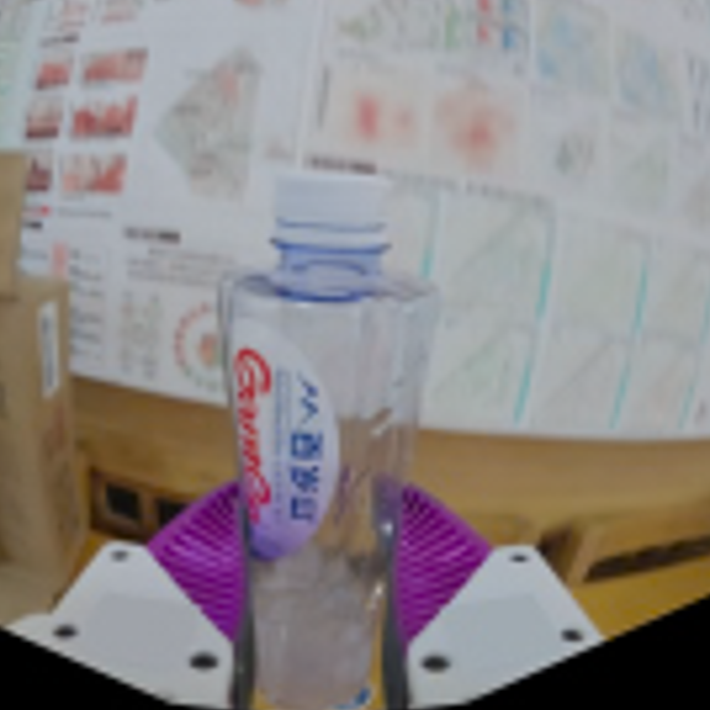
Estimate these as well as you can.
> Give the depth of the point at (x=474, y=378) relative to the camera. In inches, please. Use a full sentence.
From the lens, the point at (x=474, y=378) is about 17.6 in away.
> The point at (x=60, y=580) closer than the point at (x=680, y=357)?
yes
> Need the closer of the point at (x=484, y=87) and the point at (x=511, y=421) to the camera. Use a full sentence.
Between the point at (x=511, y=421) and the point at (x=484, y=87), the nearer to the camera turns out to be the point at (x=484, y=87).
